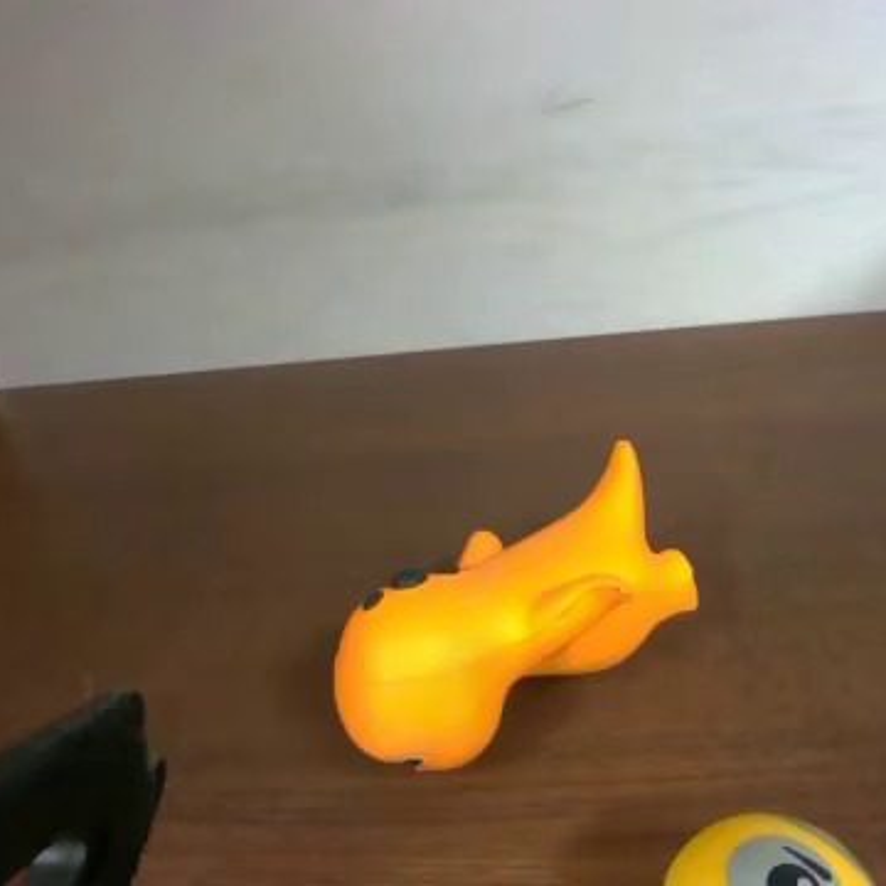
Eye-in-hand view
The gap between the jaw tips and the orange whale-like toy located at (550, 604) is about 18.8 centimetres.
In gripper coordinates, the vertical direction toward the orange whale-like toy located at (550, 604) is down.
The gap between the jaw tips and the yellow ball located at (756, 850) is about 13.0 centimetres.
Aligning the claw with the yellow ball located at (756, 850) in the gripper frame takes 5.2 centimetres to the right and 10.3 centimetres down.
